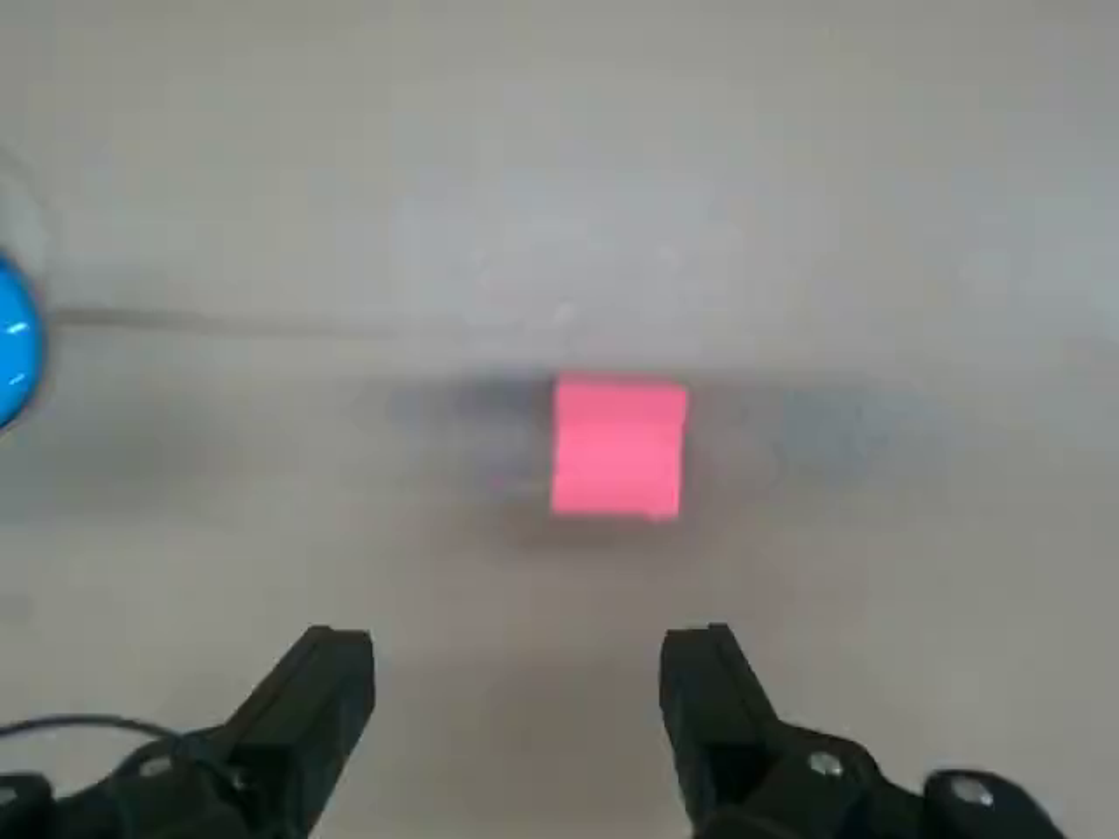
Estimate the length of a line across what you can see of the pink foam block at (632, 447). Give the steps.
Real size: about 5.8 cm
Opposite edges: (555, 444), (681, 450)
Size in the image = sqrt((681 - 555)^2 + (450 - 444)^2) = 126 px
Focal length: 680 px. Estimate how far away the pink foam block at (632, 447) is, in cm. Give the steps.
Depth = focal length * real size / size in the image = 680 * 5.8 / 126 = 31.3 cm
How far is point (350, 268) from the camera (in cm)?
41.9
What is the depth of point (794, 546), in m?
0.445
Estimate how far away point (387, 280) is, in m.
0.420
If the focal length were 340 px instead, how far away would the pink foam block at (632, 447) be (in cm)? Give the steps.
Depth = focal length * real size / size in the image = 340 * 5.8 / 126 = 15.7 cm
